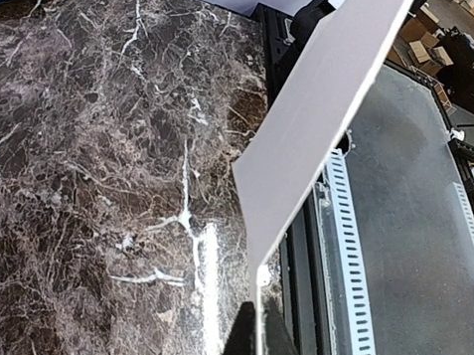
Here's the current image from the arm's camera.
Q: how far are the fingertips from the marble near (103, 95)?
~35.3 centimeters

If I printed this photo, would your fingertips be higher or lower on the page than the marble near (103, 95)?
lower

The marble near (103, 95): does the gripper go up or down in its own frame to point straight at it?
down

